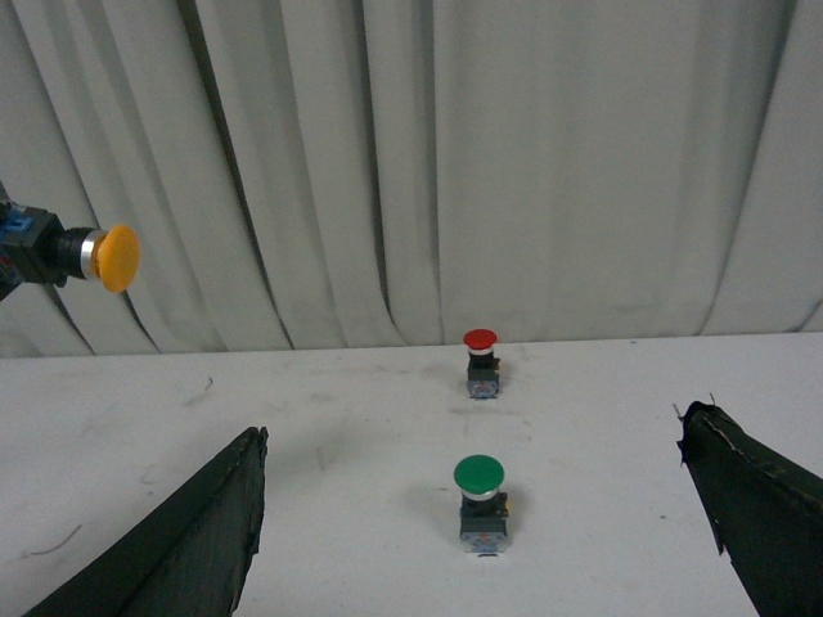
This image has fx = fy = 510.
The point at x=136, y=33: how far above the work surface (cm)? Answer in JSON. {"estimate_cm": 43.1}
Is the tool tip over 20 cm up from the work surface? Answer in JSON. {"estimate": true}
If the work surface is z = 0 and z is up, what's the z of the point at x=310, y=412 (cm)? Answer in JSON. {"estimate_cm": 0.0}
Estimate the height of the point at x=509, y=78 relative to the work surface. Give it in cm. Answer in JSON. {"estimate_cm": 33.5}
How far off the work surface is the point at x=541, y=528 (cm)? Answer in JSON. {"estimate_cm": 0.0}
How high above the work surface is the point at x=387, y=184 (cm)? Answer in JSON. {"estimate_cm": 24.0}
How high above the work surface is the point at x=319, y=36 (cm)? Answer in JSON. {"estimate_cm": 39.9}
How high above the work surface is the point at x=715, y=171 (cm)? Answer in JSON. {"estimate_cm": 21.6}
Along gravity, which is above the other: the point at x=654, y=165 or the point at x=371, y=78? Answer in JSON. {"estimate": "point at x=371, y=78"}
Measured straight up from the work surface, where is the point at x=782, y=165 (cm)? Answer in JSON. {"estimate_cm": 22.0}
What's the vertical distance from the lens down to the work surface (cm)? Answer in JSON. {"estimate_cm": 36.1}
